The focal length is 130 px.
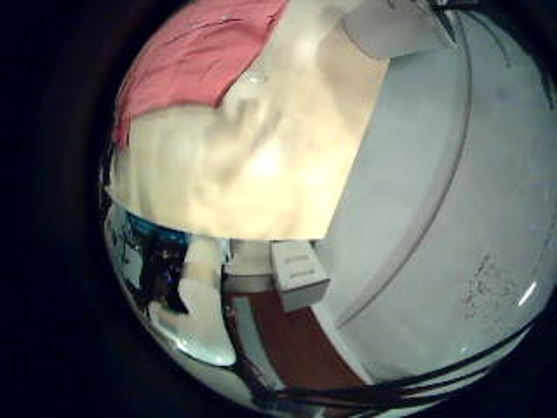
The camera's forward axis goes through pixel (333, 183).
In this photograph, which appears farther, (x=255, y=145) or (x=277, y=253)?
(x=277, y=253)

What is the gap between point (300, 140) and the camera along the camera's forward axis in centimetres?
25.8

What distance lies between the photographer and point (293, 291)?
2.453 ft

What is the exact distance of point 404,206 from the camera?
2.117 feet

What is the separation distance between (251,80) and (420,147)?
2.430ft

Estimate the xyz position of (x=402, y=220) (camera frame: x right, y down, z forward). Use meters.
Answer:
(0.370, 0.196, 0.642)

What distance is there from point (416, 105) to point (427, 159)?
337 millimetres

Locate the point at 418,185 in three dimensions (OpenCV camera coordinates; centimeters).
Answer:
(43.0, 0.7, 59.6)

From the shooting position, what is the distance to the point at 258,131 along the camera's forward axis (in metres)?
0.21

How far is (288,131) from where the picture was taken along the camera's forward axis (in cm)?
23.9

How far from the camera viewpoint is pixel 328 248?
3.733ft

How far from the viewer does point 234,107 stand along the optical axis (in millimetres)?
171

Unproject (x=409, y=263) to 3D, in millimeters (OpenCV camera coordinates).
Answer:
(394, 416, 554)

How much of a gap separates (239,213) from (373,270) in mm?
836

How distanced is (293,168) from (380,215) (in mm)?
653

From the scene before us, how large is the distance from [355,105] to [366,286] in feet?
3.37

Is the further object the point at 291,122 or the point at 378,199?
the point at 378,199

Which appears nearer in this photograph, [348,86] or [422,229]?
[348,86]

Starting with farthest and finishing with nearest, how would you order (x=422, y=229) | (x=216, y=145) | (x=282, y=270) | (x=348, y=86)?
1. (x=282, y=270)
2. (x=422, y=229)
3. (x=348, y=86)
4. (x=216, y=145)

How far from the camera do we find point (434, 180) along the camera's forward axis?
0.53 meters

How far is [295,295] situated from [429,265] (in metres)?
0.93

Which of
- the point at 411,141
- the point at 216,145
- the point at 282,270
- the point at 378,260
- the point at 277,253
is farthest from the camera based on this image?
the point at 277,253

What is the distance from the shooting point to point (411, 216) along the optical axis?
0.61 meters
